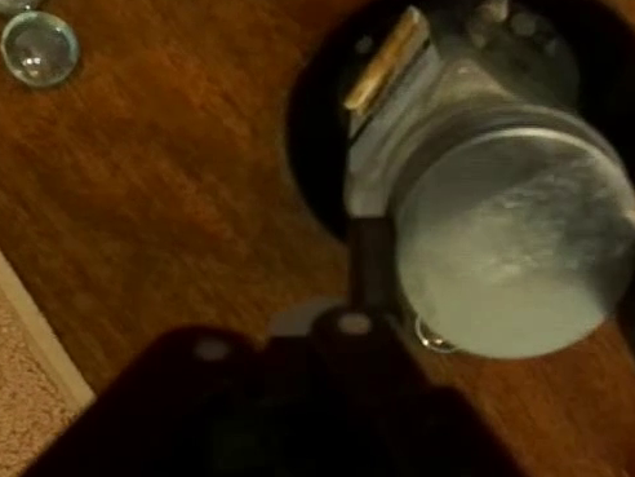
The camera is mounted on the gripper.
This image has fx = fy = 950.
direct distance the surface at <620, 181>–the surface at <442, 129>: 3.1 centimetres.
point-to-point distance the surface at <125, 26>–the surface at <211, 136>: 3.9 centimetres.
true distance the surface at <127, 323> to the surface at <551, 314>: 16.8 centimetres.
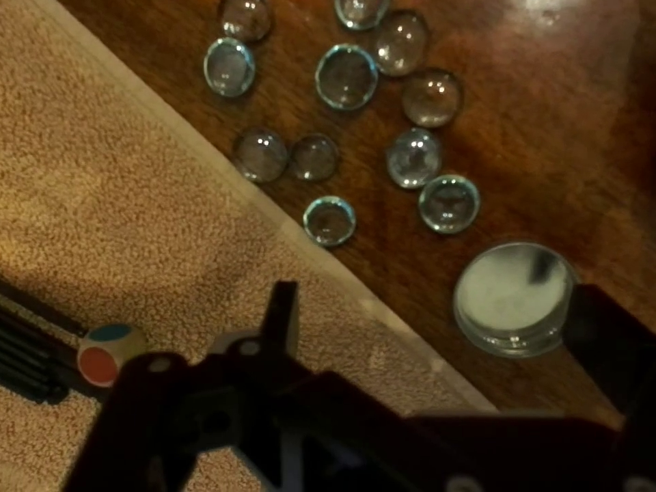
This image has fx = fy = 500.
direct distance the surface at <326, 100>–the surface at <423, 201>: 4.9 centimetres.
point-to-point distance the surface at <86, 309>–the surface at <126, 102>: 8.9 centimetres.
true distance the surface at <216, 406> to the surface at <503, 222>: 11.9 centimetres.
